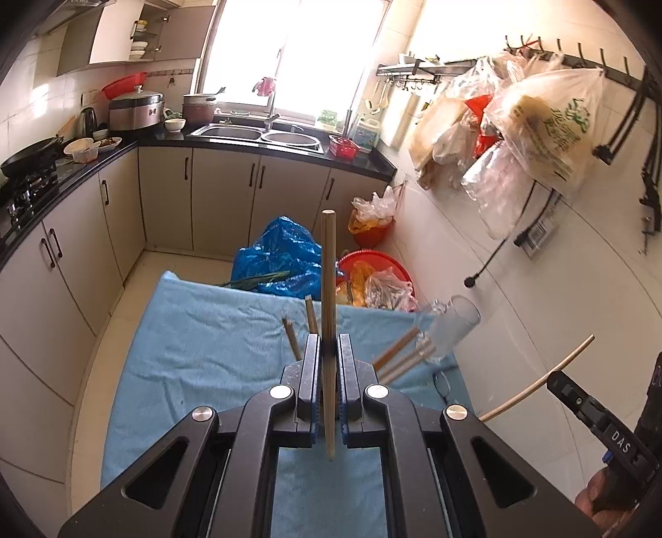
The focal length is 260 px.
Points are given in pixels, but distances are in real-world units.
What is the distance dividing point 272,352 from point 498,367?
1.887 ft

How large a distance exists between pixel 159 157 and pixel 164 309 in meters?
1.09

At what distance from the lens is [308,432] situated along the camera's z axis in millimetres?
66

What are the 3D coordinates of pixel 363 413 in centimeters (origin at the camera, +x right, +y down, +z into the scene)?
(1.1, 4.4, 7.3)

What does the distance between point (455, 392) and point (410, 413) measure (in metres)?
0.54

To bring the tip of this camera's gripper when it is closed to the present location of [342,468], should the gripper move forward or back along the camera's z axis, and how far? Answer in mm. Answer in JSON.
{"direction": "forward", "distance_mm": 188}

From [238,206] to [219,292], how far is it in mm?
954

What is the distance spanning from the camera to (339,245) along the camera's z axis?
1.57 meters

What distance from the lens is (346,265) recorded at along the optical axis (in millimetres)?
946

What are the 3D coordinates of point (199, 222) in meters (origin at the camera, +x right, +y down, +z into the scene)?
(-0.772, -0.319, 1.347)

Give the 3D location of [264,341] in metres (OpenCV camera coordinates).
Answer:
(-0.122, 0.123, 0.458)

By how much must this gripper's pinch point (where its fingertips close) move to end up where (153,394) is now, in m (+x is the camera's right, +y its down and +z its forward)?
(-0.283, 0.156, 0.174)

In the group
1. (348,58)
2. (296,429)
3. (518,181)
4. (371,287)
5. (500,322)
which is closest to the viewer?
(296,429)

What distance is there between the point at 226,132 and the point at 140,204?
68.3cm

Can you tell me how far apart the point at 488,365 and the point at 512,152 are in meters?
0.55

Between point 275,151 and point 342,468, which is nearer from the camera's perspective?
point 342,468

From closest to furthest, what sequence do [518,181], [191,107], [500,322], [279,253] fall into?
[518,181] → [500,322] → [279,253] → [191,107]

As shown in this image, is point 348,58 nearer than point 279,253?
No

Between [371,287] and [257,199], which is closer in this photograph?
[371,287]

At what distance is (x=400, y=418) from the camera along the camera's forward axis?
0.07 m

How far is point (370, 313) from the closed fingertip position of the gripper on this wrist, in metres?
0.48

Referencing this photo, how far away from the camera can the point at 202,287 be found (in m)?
0.50

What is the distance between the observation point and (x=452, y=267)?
79.6 cm

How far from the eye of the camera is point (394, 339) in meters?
0.56

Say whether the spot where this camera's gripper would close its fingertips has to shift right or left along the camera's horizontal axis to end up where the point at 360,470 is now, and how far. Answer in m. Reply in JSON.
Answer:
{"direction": "right", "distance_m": 0.050}

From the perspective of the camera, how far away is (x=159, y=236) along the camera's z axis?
136.6 centimetres

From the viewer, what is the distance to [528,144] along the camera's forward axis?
1.095ft
